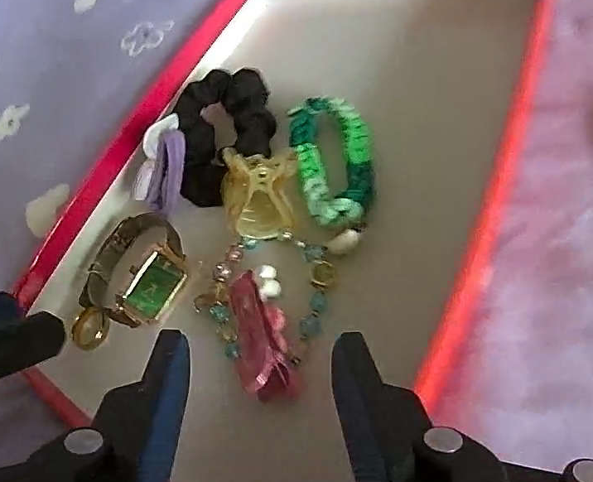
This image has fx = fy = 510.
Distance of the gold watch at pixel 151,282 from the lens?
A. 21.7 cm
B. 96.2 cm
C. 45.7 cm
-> A
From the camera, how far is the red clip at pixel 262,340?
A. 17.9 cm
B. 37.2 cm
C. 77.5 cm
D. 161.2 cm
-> A
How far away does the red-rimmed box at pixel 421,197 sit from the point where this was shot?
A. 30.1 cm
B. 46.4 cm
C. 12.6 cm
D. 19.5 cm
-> D
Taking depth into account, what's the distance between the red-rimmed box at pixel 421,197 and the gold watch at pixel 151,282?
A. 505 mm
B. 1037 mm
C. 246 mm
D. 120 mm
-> D
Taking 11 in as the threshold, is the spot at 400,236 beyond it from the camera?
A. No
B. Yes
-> A
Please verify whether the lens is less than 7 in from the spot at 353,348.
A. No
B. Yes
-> B
